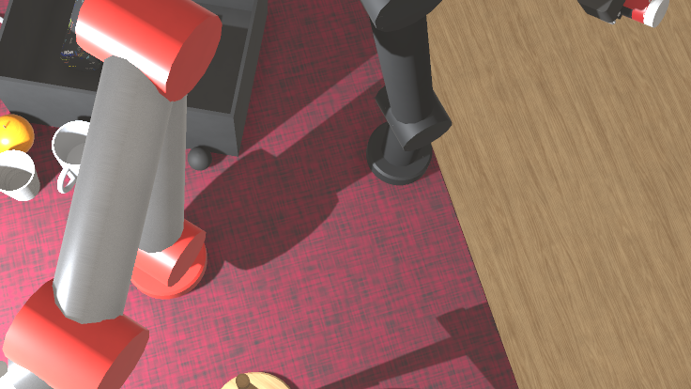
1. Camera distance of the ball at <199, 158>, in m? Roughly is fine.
Roughly 1.5 m.
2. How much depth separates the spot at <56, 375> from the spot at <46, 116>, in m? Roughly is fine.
About 0.6 m.
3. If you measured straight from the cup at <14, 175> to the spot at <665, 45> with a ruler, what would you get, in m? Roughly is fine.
Somewhere around 2.1 m.
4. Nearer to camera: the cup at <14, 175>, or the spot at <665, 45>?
I'd say the cup at <14, 175>.
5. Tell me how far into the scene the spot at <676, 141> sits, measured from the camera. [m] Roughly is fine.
Looks like 2.6 m.
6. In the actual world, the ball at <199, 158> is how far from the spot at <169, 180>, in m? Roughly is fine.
About 0.4 m, straight-line.
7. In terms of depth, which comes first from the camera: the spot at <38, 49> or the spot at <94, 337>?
Pretty sure it's the spot at <94, 337>.
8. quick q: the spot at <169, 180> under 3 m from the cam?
Yes
